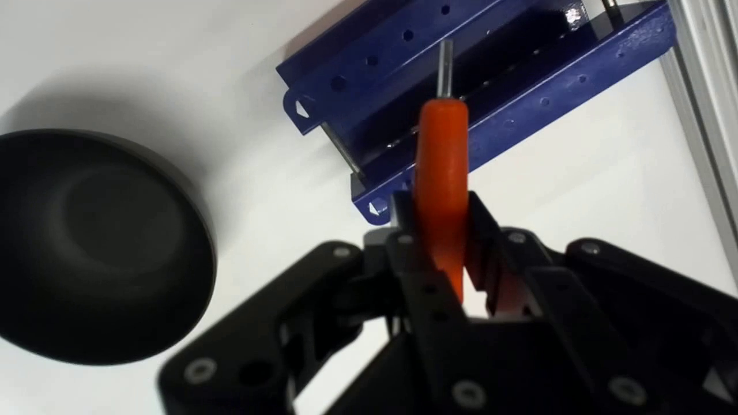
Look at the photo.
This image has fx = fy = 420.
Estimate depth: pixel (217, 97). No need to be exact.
Approx. 300 millimeters
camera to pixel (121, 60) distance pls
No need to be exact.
Approx. 290 millimeters
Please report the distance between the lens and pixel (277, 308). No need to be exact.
Approx. 96 millimeters
